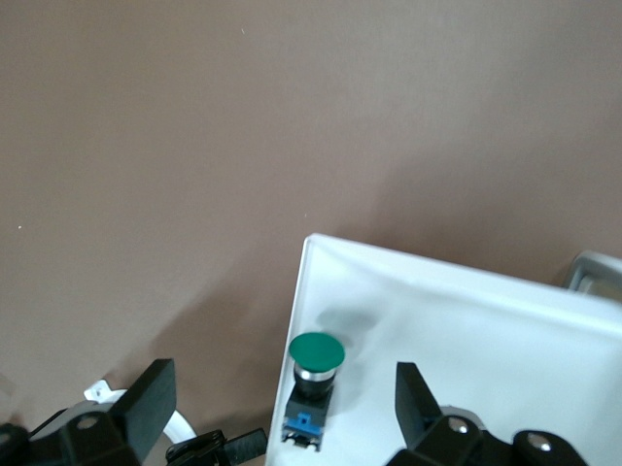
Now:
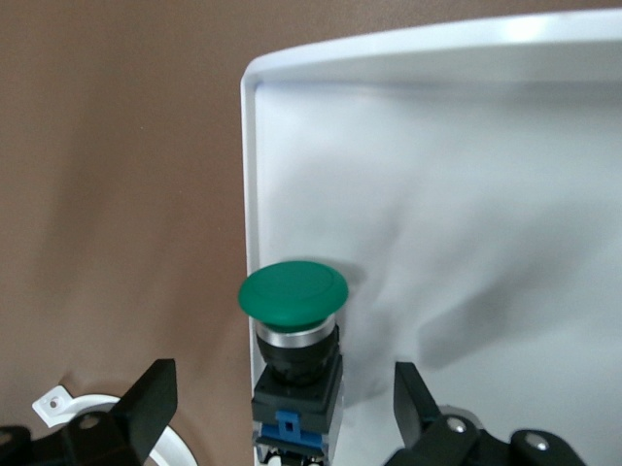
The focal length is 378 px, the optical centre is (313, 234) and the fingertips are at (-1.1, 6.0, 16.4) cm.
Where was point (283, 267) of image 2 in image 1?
[312, 336]
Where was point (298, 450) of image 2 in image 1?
[305, 435]
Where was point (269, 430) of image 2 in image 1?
[292, 422]
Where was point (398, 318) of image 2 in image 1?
[369, 371]
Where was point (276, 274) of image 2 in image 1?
[309, 340]
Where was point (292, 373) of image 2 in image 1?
[310, 393]
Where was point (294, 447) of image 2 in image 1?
[303, 433]
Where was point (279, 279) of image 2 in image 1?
[311, 343]
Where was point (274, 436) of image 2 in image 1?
[293, 426]
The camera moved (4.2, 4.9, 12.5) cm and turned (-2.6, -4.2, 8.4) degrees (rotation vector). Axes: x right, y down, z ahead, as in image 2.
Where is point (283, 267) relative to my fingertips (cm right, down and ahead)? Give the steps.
Same point in image 1: (312, 336)
Lens distortion: small
With the camera's turn undone = (312, 336) rotated by (2.6, 4.2, -8.4) degrees = (353, 315)
Parallax in x = 353 - 283 = 70 px
Pixels from centre = 353 - 313 = 40 px
Depth = (focal length * move right - pixels from centre * move ahead) / parallax = (378 * 4.2 - 40 * 12.5) / 70 = (1587.6 - 500) / 70 = 1087.6 / 70 = 15.5 cm
Right of the camera = (x - centre x) * depth / focal length = (283 - 313) * 15.5 / 378 = -1.2 cm
Down from the camera = (y - centre y) * depth / focal length = (267 - 234) * 15.5 / 378 = 1.4 cm
From the fingertips = (right, down, depth) - fingertips = (-1.2, 1.4, 15.5) - (-1.1, 6.0, 16.4) = (-0.1, -4.6, -0.9) cm
If I closed now, would that point be between the fingertips? no
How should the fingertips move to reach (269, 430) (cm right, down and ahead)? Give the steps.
Same point in image 1: (292, 422)
Lens distortion: small
With the camera's turn undone = (292, 422) rotated by (2.6, 4.2, -8.4) degrees = (346, 400)
Parallax in x = 346 - 269 = 77 px
Pixels from centre = 346 - 313 = 33 px
Depth = (focal length * move right - pixels from centre * move ahead) / parallax = (378 * 4.2 - 33 * 12.5) / 77 = (1587.6 - 412.5) / 77 = 1175.1 / 77 = 15.3 cm
Right of the camera = (x - centre x) * depth / focal length = (269 - 313) * 15.3 / 378 = -1.8 cm
Down from the camera = (y - centre y) * depth / focal length = (430 - 234) * 15.3 / 378 = 7.9 cm
From the fingertips = (right, down, depth) - fingertips = (-1.8, 7.9, 15.3) - (-1.1, 6.0, 16.4) = (-0.7, 1.9, -1.1) cm
If I closed now, would that point be between the fingertips? no
